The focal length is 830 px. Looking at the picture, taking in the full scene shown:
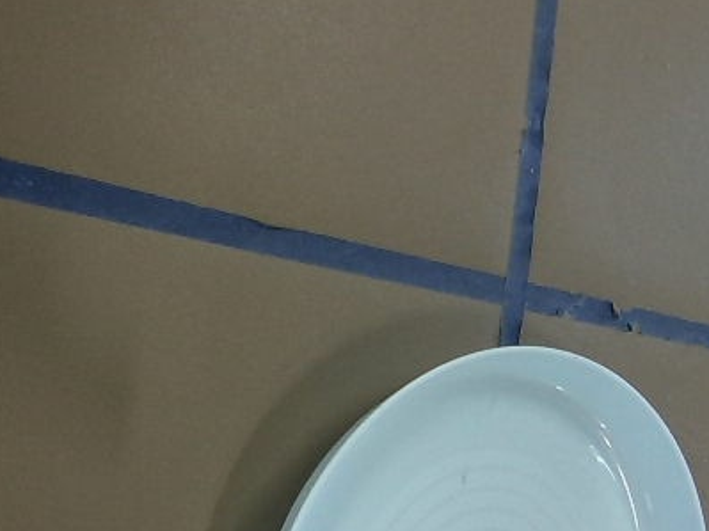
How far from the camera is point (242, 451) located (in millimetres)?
234

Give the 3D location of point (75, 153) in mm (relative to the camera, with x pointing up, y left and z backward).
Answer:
(29, 73, -214)

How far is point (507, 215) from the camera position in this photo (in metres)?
0.29

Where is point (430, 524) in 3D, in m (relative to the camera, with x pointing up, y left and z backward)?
(-0.084, -0.025, -0.264)

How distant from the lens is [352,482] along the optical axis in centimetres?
24.6

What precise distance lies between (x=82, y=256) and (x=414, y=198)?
0.11m

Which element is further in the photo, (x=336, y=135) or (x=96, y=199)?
(x=336, y=135)

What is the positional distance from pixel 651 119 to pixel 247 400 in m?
0.20

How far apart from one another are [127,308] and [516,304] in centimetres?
13.7

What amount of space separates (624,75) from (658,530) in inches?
6.74

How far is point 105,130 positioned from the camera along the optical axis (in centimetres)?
21.9

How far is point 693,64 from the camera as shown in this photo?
343 mm

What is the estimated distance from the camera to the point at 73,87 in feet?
0.71

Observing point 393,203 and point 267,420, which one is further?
point 393,203

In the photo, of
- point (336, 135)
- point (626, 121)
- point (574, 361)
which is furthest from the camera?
point (626, 121)

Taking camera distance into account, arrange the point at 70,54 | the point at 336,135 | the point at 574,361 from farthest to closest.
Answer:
the point at 574,361
the point at 336,135
the point at 70,54

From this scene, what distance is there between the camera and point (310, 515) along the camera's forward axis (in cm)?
23.4

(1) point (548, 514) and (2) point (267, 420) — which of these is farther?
(1) point (548, 514)

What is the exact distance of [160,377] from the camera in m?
0.22

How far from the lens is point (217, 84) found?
0.24 m

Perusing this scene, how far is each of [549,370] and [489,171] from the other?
7.0cm

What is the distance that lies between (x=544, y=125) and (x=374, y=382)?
11.3 cm

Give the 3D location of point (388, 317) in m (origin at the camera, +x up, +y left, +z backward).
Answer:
(-0.016, -0.011, -0.263)
